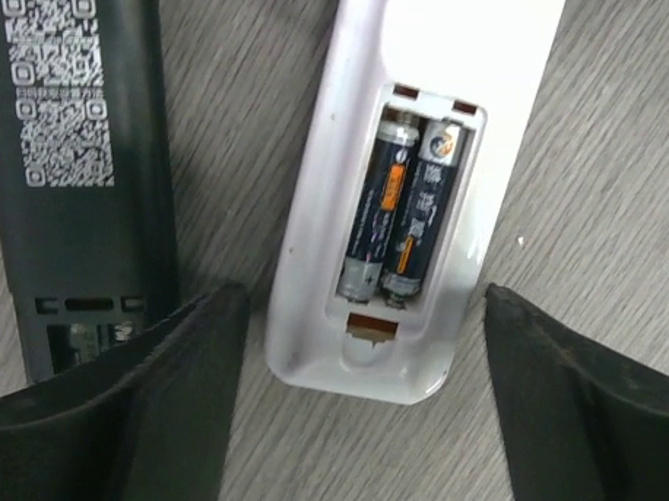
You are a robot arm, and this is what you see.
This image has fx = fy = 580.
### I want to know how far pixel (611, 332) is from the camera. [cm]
16.3cm

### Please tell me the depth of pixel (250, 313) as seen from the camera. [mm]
157mm

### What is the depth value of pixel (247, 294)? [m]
0.151m

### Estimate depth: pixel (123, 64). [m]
0.124m

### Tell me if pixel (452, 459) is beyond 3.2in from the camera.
Yes

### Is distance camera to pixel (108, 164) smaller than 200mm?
Yes

